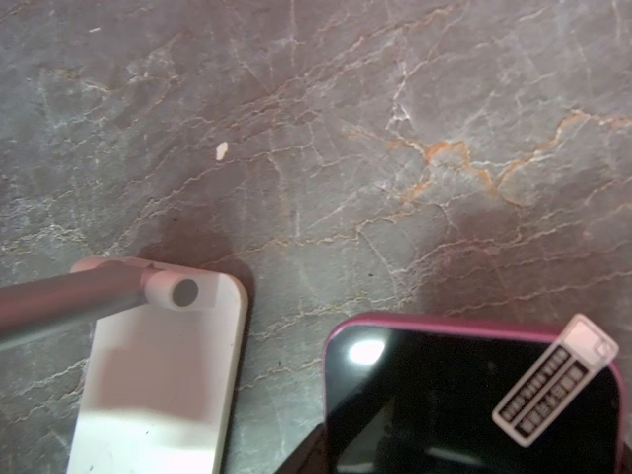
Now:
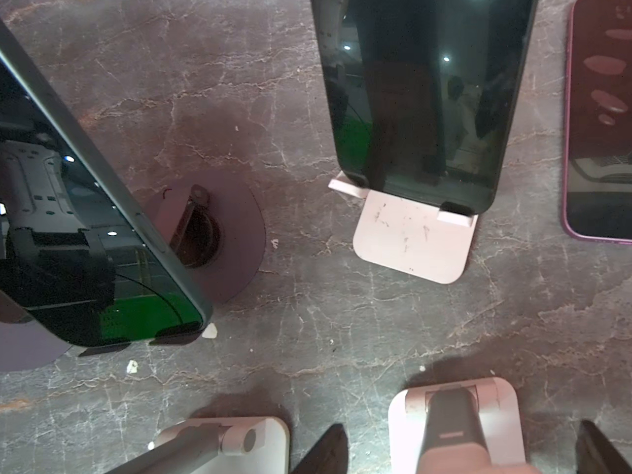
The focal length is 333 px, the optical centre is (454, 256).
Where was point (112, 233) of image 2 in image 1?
out of view
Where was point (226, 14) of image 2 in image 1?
out of view
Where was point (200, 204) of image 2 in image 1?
out of view
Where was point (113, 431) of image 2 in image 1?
out of view
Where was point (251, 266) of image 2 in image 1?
out of view
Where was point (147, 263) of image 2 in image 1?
out of view
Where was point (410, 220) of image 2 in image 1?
out of view
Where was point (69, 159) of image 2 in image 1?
out of view
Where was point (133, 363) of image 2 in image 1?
out of view
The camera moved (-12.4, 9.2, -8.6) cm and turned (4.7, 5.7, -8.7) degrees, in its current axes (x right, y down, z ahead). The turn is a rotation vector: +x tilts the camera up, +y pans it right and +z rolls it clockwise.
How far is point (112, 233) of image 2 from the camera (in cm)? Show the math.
In image 1: out of view, so can't triangulate
Depth: about 12.8 cm
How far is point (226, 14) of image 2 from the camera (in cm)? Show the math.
In image 1: out of view, so can't triangulate
Depth: about 23.5 cm
